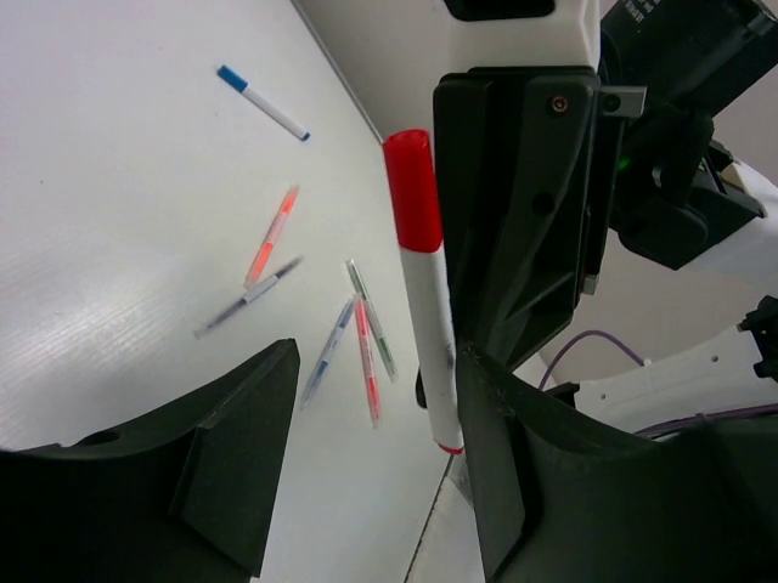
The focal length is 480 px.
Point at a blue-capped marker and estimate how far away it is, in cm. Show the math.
Position in the image: (234, 79)
Opposite edges: (219, 68), (308, 138)
Span in pixels = √((308 − 219)² + (138 − 68)²) = 113 px
Actual span ≈ 12.5 cm
Depth = focal length × actual span ÷ span in pixels = 480 × 12.5 ÷ 113 = 53.1 cm
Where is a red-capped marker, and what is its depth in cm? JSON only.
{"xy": [406, 151], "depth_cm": 11.1}
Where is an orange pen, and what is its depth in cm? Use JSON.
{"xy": [287, 205], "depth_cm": 52.4}
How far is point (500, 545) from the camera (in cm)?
8.9
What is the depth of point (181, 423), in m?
0.082
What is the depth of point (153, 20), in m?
0.467
